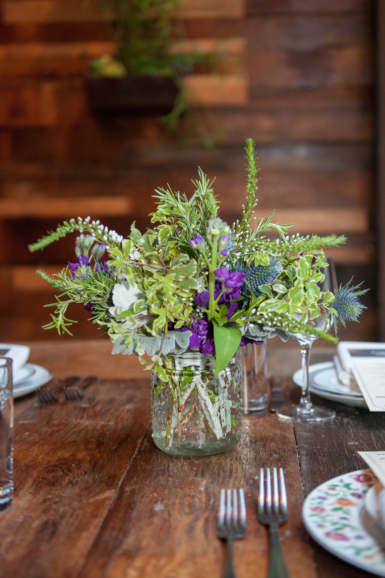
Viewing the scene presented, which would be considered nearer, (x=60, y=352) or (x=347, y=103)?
(x=60, y=352)

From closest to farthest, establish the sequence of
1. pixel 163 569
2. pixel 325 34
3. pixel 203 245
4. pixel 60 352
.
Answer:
pixel 163 569 < pixel 203 245 < pixel 60 352 < pixel 325 34

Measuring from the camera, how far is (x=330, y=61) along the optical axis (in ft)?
7.33

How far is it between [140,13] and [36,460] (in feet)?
6.82

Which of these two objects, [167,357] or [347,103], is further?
[347,103]

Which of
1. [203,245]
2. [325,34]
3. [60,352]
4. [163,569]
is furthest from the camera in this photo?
[325,34]

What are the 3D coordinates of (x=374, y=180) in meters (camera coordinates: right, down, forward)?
(0.81, -0.49, 2.29)

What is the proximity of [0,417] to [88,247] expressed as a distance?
30 cm

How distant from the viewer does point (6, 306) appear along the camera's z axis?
8.04 ft

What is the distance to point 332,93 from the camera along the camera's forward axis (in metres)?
2.25

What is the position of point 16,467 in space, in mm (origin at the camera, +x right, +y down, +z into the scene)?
(-240, 243, 694)

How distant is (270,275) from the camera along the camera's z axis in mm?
668

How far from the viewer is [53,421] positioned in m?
0.88

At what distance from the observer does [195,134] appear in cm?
230

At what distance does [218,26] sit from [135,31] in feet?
1.21

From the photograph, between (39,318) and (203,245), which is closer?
(203,245)

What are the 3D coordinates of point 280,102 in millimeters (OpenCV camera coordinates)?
(389, -828, 2268)

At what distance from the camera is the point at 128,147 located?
2318 mm

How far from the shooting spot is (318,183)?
2.31 metres

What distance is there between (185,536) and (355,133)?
212 centimetres

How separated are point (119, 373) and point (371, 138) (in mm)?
1643

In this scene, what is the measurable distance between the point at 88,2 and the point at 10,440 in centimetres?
223

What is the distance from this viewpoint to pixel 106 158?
2334 mm
